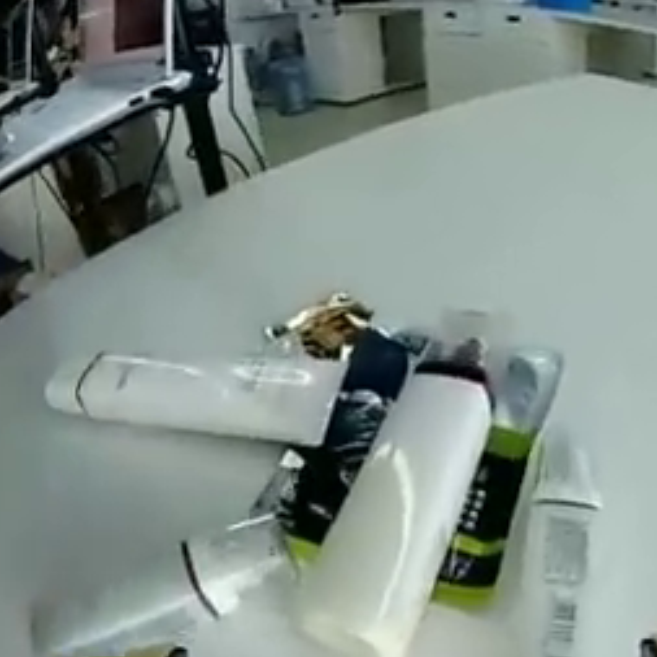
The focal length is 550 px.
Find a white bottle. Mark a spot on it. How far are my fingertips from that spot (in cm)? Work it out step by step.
Where the fingertips would meet: pixel (456, 628), depth ≈ 12.8 cm
White bottle: pixel (367, 588), depth ≈ 17.4 cm
Ahead = object depth - fingertip depth = 17.4 - 12.8 = 4.6 cm
Right of the fingertips ≈ -2.6 cm
Down from the fingertips ≈ 0.5 cm
Straight-line distance = √(ahead² + right² + down²) = √(4.6² + (-2.6)² + 0.5²) = 5.3 cm
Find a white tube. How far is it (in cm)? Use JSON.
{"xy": [255, 396], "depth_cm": 27.5}
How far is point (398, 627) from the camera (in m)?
0.172
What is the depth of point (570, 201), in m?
0.450
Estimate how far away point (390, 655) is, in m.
0.172
